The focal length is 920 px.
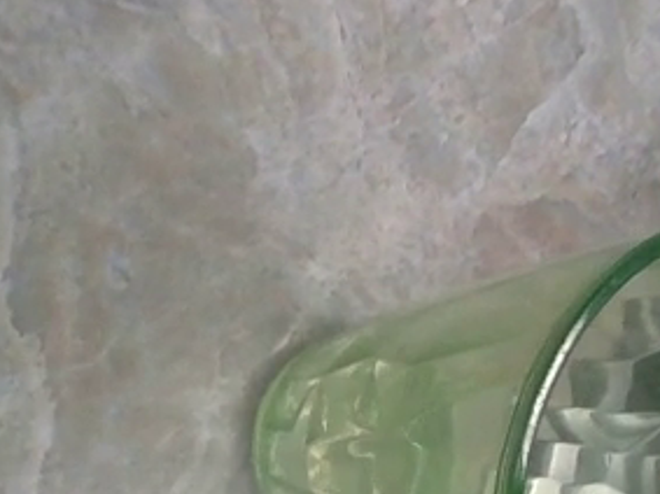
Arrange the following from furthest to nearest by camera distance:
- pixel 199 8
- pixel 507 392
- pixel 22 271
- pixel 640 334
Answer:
1. pixel 199 8
2. pixel 22 271
3. pixel 640 334
4. pixel 507 392

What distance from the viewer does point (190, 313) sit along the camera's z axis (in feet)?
0.754

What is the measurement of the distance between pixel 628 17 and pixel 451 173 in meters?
0.087

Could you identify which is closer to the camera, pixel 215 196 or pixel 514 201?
pixel 215 196

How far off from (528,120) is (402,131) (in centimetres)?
4.3

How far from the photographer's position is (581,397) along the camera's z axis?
18.5 cm

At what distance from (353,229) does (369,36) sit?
5.5 cm

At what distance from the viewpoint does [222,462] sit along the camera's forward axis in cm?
22.8

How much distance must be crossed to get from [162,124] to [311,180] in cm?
4.2

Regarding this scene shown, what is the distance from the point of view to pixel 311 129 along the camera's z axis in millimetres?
247

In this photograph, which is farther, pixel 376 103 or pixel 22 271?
pixel 376 103

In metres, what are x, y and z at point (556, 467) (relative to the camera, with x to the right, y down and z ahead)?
(0.048, 0.046, 0.189)

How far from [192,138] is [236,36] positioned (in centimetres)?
3.1

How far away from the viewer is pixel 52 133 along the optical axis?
0.222m

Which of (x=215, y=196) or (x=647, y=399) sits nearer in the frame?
(x=647, y=399)

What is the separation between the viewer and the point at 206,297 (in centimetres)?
23.2

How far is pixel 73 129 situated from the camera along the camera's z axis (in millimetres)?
224

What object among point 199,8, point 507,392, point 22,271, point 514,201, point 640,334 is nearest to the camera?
point 507,392

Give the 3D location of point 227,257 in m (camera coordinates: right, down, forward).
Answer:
(-0.026, 0.003, 0.235)

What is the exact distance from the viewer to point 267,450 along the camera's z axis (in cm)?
21.6

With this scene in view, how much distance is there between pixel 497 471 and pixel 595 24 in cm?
21.7

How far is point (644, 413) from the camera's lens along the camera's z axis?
175mm

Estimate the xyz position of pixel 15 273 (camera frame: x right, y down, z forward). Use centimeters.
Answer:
(-7.3, 0.6, 21.6)
